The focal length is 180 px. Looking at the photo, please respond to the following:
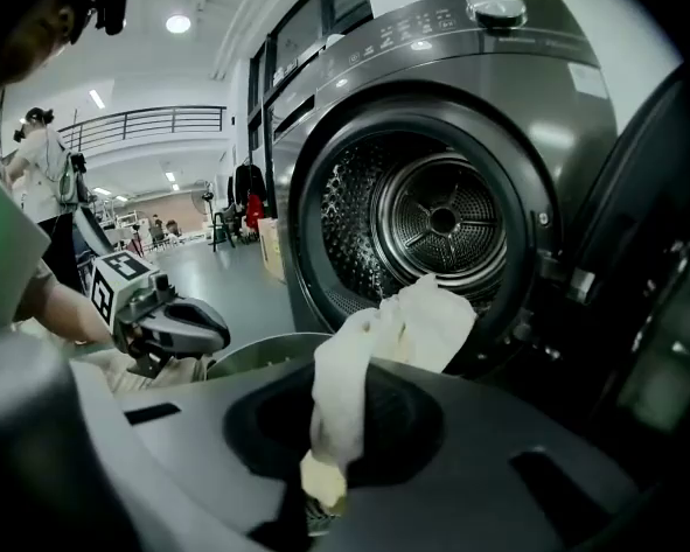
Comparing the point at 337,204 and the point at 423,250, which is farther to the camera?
the point at 423,250

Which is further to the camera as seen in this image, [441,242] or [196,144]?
[196,144]

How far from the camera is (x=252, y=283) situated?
4.367 ft

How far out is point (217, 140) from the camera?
3.03m

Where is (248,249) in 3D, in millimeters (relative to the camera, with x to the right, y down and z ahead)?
(-1471, -399, 2439)

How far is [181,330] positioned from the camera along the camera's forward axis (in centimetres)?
14.3

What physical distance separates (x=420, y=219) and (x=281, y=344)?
2.090ft

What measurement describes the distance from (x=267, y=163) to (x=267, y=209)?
32.99 inches

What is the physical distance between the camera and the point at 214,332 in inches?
6.52

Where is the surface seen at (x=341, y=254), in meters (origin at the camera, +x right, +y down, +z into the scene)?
(-0.012, -0.075, 0.625)

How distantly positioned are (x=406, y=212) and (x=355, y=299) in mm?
467

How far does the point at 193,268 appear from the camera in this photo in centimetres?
175.1

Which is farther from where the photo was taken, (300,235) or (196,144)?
(196,144)

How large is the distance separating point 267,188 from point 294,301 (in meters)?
3.09

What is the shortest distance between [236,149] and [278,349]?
4.23m

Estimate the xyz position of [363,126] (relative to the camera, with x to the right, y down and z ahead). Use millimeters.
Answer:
(29, -215, 205)

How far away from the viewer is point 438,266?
65.2 cm

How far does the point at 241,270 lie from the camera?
1625 mm

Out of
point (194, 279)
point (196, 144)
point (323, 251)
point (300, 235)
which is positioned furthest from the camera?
point (196, 144)

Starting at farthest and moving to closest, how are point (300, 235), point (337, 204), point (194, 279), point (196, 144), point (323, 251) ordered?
1. point (196, 144)
2. point (194, 279)
3. point (337, 204)
4. point (323, 251)
5. point (300, 235)

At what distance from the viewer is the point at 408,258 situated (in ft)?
2.39

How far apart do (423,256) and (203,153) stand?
5.36 metres

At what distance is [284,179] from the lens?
0.36 metres
